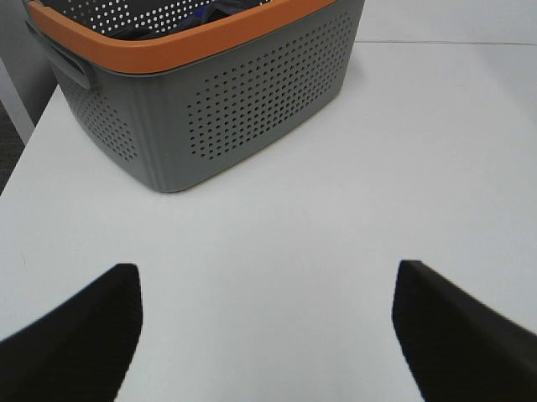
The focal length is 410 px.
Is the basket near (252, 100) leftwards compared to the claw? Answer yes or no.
yes
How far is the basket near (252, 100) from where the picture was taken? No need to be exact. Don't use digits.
forty-four centimetres
